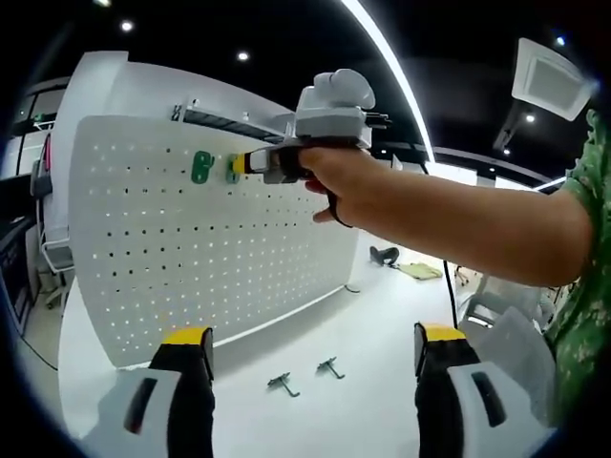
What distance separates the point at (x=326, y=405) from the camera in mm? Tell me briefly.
About 228 mm.

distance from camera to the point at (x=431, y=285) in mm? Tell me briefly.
773 mm, roughly.

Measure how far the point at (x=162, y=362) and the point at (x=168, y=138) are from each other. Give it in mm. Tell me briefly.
Around 243 mm, point to point.

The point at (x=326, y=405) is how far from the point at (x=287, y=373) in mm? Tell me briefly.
My estimate is 85 mm.

